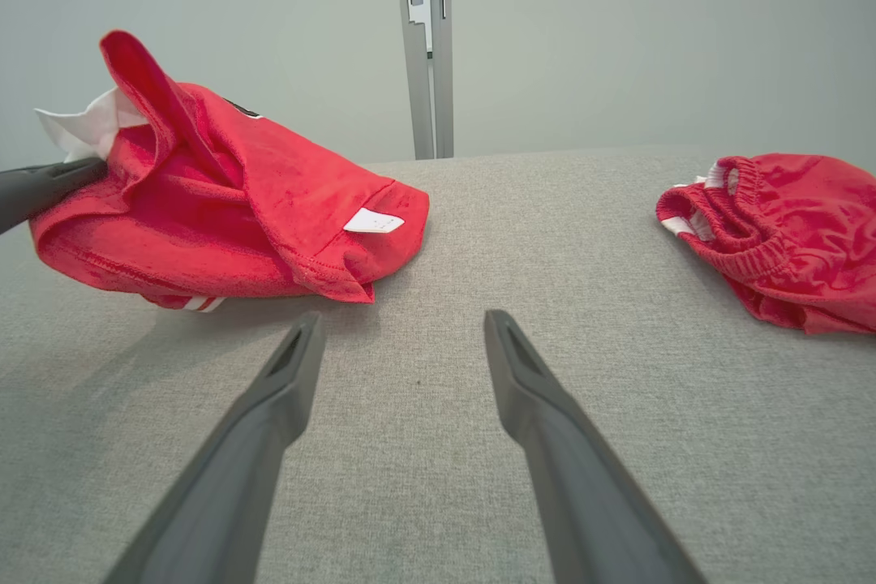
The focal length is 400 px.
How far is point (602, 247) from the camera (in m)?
0.29
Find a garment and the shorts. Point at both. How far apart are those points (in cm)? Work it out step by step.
Garment: pixel (235, 212), depth ≈ 23.4 cm
Shorts: pixel (803, 227), depth ≈ 23.8 cm
Gap across the image ≈ 34.8 cm
Depth gap = 23.8 − 23.4 = 0.4 cm
Distance = √(gap across the image² + depth gap²) = √(34.8² + 0.4²) = 34.8 cm
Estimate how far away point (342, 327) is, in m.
0.26
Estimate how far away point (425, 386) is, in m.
0.22
